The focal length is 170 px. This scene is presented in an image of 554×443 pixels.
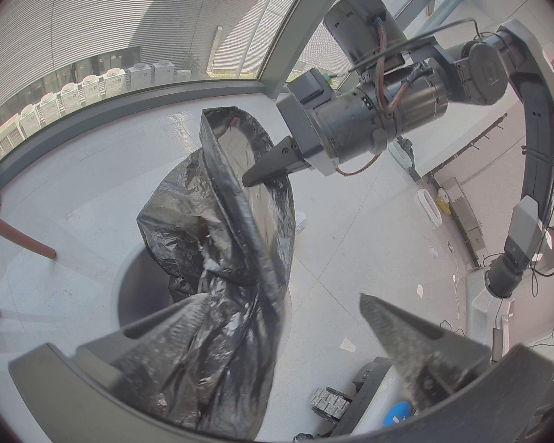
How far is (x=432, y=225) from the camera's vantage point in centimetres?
140.0

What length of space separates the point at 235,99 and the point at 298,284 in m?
0.952

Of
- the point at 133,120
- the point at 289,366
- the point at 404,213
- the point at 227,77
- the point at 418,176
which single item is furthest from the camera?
the point at 418,176

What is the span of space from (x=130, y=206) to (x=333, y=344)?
2.415 ft

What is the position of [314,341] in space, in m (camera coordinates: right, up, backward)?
(0.112, -0.365, -0.451)

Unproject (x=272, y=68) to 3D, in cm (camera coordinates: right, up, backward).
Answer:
(-3.2, 93.6, -82.0)

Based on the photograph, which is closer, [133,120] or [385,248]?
[133,120]

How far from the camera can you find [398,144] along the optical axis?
1863 mm

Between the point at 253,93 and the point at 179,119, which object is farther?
the point at 253,93

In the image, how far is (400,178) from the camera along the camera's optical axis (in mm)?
1474

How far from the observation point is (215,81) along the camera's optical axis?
2.327 feet

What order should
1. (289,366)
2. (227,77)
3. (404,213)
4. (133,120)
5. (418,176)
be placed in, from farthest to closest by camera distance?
(418,176)
(404,213)
(227,77)
(133,120)
(289,366)

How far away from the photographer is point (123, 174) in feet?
1.313

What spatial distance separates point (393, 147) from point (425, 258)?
4.372 feet

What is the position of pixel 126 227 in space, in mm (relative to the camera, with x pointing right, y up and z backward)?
(-393, -21, -360)

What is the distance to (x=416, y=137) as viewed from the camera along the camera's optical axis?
205.2cm

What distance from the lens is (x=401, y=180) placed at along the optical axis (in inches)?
57.32

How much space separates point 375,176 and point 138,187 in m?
1.369

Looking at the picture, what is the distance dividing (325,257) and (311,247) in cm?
6.8

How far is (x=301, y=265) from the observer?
548 millimetres

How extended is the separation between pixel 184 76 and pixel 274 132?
52.3cm

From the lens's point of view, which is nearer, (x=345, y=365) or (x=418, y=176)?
(x=345, y=365)

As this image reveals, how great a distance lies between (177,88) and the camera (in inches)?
22.32
